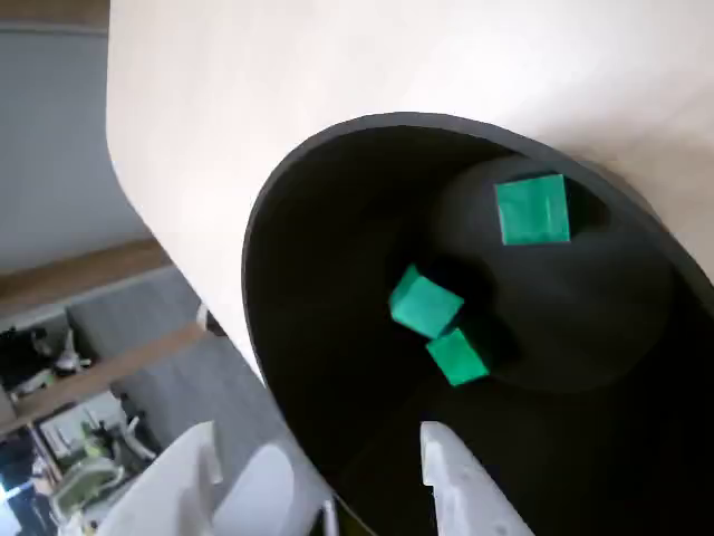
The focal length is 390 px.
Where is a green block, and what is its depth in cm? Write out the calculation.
Pixel: (531, 206)
Opposite edges: (529, 178), (536, 243)
Size in pixels = sqrt((536 - 529)**2 + (243 - 178)**2) = 65 px
True size ~ 2.6 cm
Distance from the camera = focal length * true size / size in pixels = 390 * 2.6 / 65 = 15.6 cm
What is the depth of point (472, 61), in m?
0.17
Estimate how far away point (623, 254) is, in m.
0.16
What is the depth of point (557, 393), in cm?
18.9
